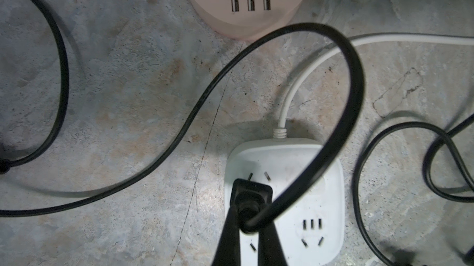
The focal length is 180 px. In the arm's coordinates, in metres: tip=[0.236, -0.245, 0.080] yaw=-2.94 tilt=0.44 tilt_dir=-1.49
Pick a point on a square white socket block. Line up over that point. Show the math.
Square white socket block: at (276, 160)
Spot straight below the gripper: (246, 179)
Gap right in the image ≈ 0.023 m
Gap up in the image ≈ 0.014 m
Image right, in the arm's axes = (cos(yaw), sin(yaw)) = (cos(-2.94), sin(-2.94)) = (-0.980, -0.200)
Image up, in the arm's axes = (-sin(yaw), cos(yaw)) = (0.200, -0.980)
Move = gap right * image right + gap up * image up = 0.023 * (-0.980, -0.200) + 0.014 * (0.200, -0.980) = (-0.020, -0.018) m
New position = tip + move = (0.236, -0.245) + (-0.020, -0.018) = (0.216, -0.263) m
Distance to move = sqrt((-0.020)^2 + (-0.018)^2) = 0.027 m
Lined up already (within 0.02 m)? 0.027 >= 0.02, so no
